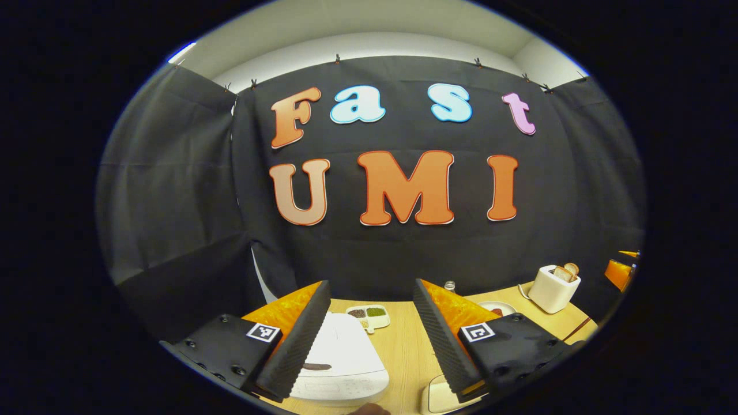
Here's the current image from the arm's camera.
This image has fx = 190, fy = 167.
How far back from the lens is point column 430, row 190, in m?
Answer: 0.622 m
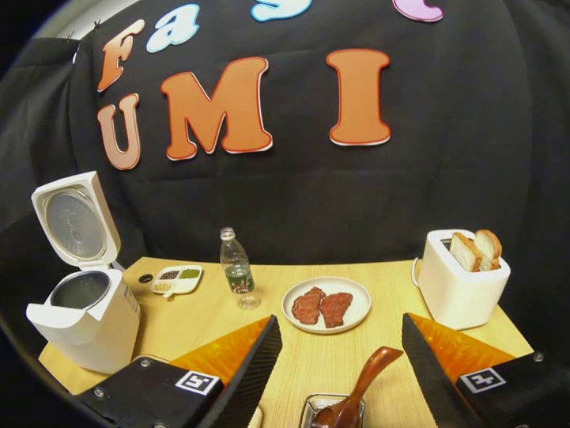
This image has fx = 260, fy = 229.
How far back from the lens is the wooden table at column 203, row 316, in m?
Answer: 0.573 m
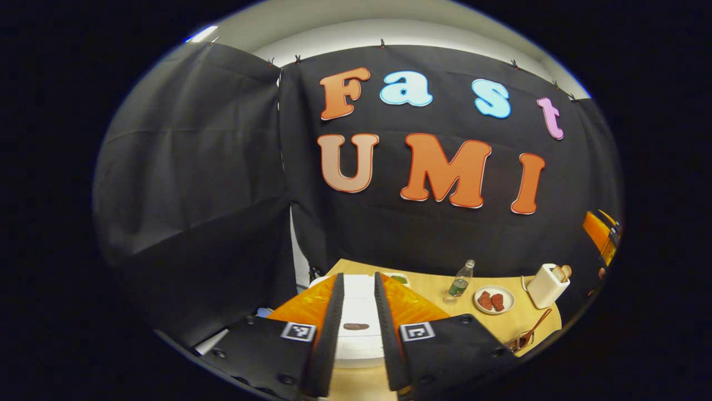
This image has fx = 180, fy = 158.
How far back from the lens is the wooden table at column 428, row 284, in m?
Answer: 0.662 m
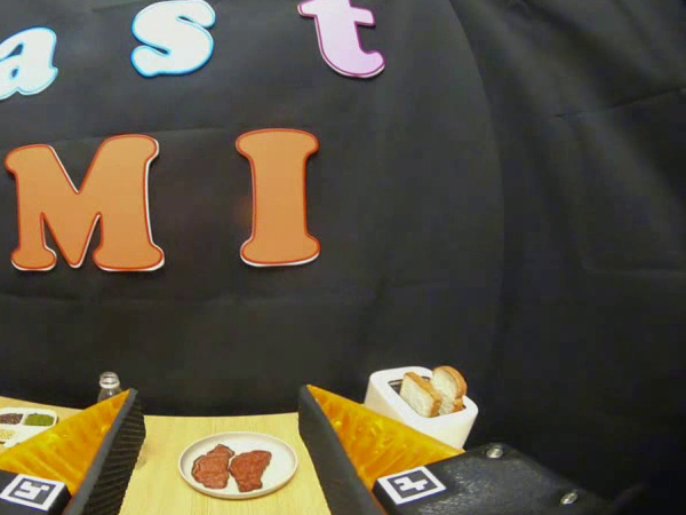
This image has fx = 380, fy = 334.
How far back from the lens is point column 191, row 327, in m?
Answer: 0.691 m
